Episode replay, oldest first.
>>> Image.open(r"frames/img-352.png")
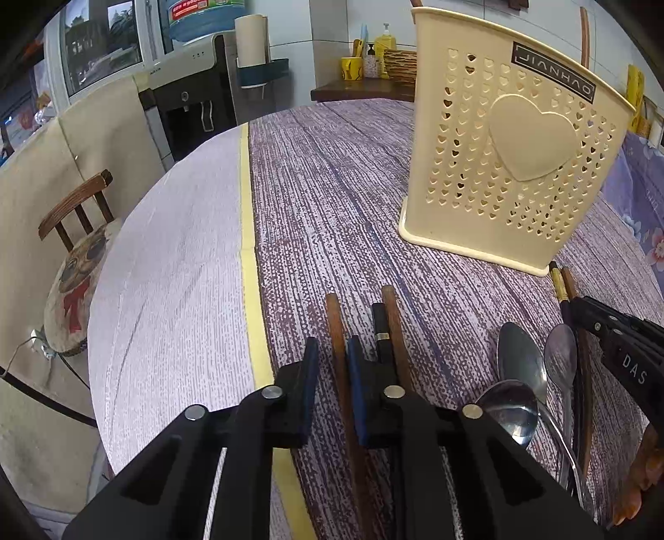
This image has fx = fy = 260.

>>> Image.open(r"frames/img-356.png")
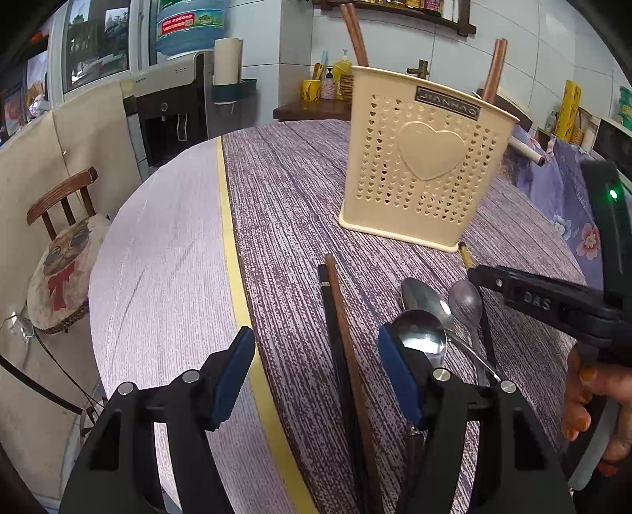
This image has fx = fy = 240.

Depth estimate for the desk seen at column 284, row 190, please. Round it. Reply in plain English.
The desk seen at column 284, row 190 lies at roughly 11 in from the camera.

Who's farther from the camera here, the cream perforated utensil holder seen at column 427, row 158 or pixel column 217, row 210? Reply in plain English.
From the camera's viewpoint, the farther of the cream perforated utensil holder seen at column 427, row 158 and pixel column 217, row 210 is pixel column 217, row 210.

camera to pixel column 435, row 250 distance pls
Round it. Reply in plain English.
The estimated depth of pixel column 435, row 250 from the camera is 9 in.

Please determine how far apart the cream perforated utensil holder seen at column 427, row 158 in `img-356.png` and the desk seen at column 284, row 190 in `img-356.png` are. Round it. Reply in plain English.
The actual distance between the cream perforated utensil holder seen at column 427, row 158 in `img-356.png` and the desk seen at column 284, row 190 in `img-356.png` is close to 7 in.

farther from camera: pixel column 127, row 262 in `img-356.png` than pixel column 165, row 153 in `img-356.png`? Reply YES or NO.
NO

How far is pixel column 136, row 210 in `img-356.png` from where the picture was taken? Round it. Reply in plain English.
As far as I can tell, pixel column 136, row 210 in `img-356.png` is 10 in from the camera.

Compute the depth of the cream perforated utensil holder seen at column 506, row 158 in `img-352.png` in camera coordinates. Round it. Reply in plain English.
From the lens, the cream perforated utensil holder seen at column 506, row 158 in `img-352.png` is about 4 in away.

